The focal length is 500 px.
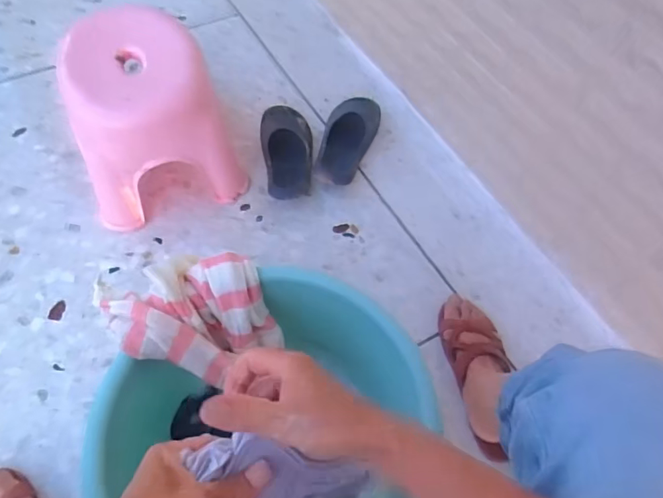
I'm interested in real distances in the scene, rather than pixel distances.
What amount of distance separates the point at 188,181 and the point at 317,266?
12.34 inches

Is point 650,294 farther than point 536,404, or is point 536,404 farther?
point 650,294

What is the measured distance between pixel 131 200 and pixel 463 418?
647mm

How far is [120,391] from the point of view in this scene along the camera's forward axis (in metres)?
0.474

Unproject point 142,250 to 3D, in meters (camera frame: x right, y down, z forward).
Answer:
(-0.334, 0.003, 0.883)

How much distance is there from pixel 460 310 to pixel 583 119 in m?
0.343

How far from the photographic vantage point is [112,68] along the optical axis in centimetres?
78.8

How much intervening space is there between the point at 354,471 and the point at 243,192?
645 millimetres

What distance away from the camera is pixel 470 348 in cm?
76.7

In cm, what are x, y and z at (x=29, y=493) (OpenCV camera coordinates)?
(-39.7, 32.1, 65.6)

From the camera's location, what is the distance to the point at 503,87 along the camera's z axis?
32.54 inches

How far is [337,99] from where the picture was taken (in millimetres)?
1104

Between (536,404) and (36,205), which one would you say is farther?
(36,205)

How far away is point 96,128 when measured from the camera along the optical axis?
30.25 inches

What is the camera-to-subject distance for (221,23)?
122.7 cm

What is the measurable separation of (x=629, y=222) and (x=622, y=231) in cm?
2.0

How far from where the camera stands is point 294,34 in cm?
121.6

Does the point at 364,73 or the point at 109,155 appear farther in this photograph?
the point at 364,73

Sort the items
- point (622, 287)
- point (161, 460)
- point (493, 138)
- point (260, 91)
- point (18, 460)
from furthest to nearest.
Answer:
point (260, 91)
point (493, 138)
point (622, 287)
point (18, 460)
point (161, 460)

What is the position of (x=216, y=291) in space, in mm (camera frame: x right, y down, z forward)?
(-117, 43, 506)

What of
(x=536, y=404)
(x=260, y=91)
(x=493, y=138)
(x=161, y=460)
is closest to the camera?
(x=161, y=460)

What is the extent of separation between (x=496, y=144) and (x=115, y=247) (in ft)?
2.320

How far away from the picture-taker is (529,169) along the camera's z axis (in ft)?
2.821
